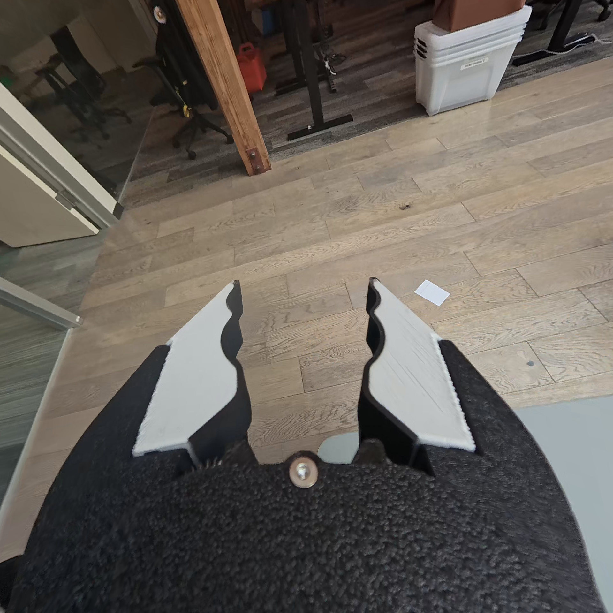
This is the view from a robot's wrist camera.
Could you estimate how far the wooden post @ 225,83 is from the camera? 5.1 ft.
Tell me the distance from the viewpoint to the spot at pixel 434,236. 4.5 ft.
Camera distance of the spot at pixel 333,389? 3.5 ft.
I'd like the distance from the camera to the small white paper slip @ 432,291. 3.9 ft.
